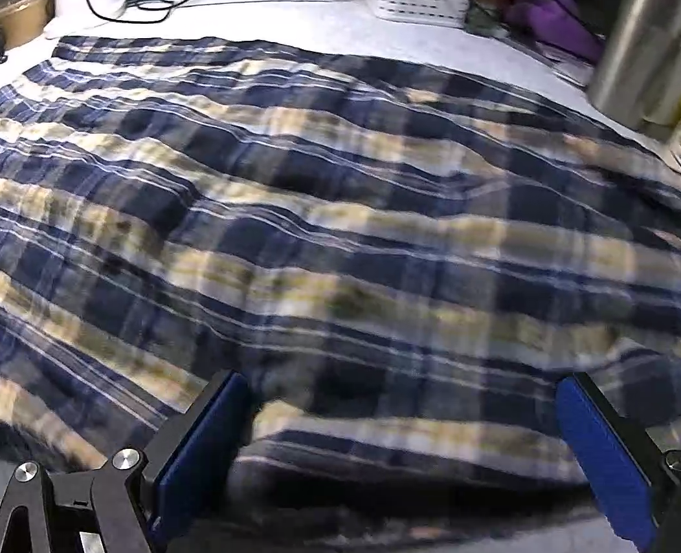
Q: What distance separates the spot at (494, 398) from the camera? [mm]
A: 98
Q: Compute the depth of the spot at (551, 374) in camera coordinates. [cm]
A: 10.1
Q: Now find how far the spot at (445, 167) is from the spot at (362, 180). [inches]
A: 1.3
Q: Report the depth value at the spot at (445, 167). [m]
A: 0.152
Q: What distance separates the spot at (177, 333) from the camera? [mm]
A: 119
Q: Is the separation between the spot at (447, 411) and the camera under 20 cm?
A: Yes
